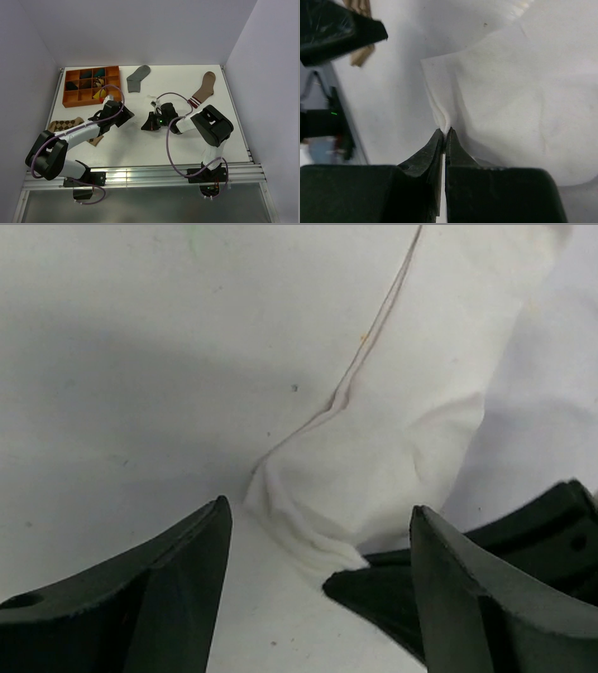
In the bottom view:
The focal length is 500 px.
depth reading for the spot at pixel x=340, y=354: 22.6cm
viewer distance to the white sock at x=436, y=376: 26.8cm
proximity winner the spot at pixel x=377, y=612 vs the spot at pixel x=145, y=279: the spot at pixel x=145, y=279
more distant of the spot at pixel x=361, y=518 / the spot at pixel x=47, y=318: the spot at pixel x=361, y=518
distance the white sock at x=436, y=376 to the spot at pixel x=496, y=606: 21.0cm
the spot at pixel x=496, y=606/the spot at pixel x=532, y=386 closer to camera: the spot at pixel x=496, y=606
